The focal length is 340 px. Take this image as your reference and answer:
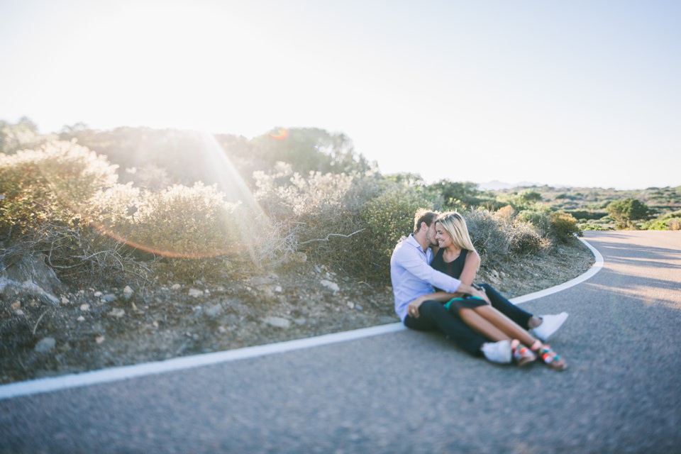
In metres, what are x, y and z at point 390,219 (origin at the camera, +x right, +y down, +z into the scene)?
(0.86, -0.13, 5.76)

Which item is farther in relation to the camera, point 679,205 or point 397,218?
point 679,205

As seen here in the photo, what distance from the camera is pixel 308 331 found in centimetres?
350

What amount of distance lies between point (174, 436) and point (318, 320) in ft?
6.79

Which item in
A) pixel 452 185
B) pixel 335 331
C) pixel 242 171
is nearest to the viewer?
pixel 335 331

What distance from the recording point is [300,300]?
419cm

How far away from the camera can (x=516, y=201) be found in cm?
2555

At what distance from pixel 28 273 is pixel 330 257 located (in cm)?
363

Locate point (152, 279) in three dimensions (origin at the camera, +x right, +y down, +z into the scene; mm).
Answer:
(-2247, 624, 4023)

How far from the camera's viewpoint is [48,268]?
3719 mm

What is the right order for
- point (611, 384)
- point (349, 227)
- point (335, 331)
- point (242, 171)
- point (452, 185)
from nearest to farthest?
point (611, 384)
point (335, 331)
point (349, 227)
point (242, 171)
point (452, 185)

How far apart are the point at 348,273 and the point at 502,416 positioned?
3.30 m

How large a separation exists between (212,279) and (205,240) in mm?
615

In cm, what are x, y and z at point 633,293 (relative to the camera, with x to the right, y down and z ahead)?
(476, 108, 546)

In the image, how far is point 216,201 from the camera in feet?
16.6

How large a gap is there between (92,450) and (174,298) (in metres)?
2.18

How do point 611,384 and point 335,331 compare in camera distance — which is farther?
point 335,331

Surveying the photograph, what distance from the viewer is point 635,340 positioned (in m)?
3.32

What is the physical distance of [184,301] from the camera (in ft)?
12.3

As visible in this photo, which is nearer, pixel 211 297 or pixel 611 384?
pixel 611 384

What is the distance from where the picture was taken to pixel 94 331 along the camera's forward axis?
3.11m

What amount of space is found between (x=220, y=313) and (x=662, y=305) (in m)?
6.01

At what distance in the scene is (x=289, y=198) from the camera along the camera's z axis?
625cm
